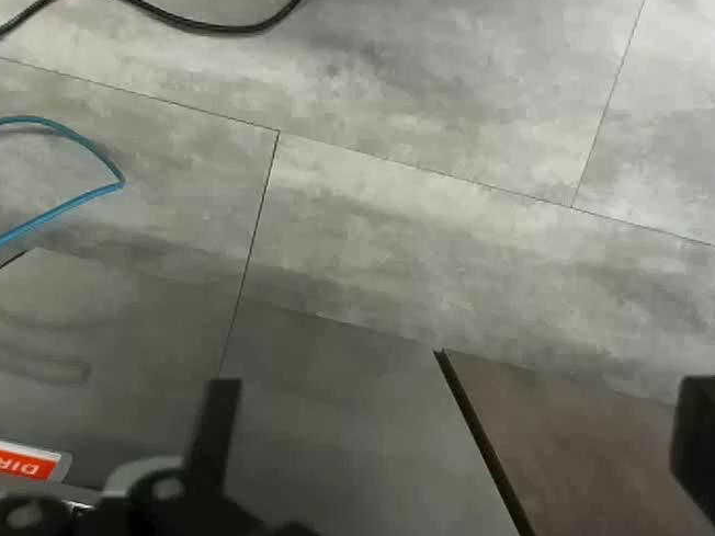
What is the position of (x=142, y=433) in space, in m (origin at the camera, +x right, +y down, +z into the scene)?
(-0.181, 0.139, 0.661)

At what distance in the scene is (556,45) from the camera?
111.6cm

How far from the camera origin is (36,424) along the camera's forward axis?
24.72 inches

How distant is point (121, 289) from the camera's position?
3.332 feet

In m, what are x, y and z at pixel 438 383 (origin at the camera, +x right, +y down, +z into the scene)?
(0.098, 0.142, 0.989)

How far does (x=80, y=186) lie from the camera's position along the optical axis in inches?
44.69

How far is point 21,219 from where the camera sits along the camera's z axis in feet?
3.747

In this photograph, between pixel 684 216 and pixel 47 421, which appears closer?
pixel 47 421

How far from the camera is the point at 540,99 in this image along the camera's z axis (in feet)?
3.719

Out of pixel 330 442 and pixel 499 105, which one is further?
pixel 499 105

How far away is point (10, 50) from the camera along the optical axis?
3.552ft

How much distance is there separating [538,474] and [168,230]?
0.634 metres

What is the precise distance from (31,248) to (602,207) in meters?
0.821

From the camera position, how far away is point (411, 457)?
762 mm

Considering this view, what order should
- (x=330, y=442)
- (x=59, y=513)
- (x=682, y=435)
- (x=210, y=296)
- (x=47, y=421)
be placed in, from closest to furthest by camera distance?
(x=59, y=513), (x=682, y=435), (x=47, y=421), (x=330, y=442), (x=210, y=296)

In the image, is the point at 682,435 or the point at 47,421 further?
the point at 47,421

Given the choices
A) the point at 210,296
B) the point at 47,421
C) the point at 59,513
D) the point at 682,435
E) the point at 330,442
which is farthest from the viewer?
the point at 210,296

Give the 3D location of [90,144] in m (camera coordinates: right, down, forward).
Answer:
(-0.375, -0.174, 1.119)

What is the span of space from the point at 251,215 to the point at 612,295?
544 millimetres

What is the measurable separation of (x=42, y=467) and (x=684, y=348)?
38.77 inches

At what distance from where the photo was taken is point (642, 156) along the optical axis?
3.806 ft

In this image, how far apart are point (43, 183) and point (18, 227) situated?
2.83 inches

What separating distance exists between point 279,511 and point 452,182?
0.662 meters
